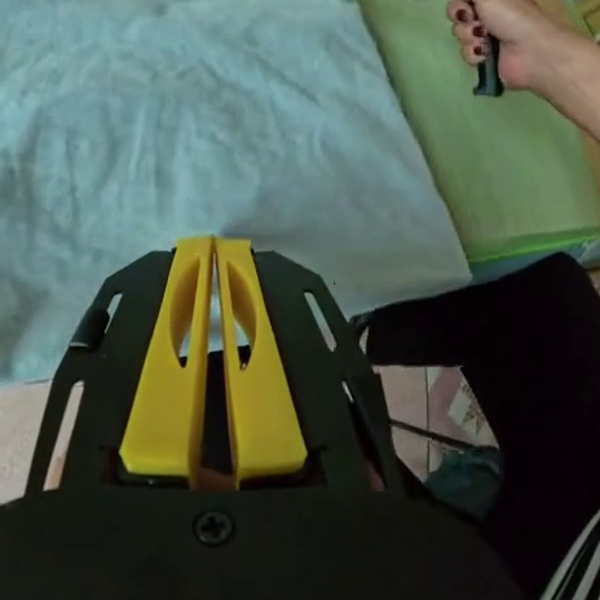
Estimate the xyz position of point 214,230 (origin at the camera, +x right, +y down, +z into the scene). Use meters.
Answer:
(-0.061, -0.050, 0.252)

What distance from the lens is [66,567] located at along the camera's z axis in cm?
3.9

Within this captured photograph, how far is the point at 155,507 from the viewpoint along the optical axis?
5.0cm

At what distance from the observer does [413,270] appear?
327 mm

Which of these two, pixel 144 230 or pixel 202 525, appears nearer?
pixel 202 525

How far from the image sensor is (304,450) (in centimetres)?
6.9

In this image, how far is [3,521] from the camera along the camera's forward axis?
0.040 m

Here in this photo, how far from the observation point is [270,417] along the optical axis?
74mm

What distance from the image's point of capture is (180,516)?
0.050m

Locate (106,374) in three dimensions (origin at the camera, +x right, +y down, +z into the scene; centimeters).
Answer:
(-4.2, 1.7, 7.1)

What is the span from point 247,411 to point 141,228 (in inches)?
7.96

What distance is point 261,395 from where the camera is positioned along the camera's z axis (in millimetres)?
77

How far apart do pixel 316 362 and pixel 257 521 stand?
0.133 ft

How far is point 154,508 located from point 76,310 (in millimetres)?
214

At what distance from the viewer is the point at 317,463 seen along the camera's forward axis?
0.069 m

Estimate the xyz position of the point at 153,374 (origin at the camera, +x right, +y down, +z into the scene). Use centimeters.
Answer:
(-3.1, 1.7, 7.4)

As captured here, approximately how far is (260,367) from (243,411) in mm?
12

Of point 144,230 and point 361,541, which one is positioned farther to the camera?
point 144,230

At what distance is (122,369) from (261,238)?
0.203 m

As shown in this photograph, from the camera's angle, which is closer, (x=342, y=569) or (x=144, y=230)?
(x=342, y=569)

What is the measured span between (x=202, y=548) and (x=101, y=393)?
0.127 ft
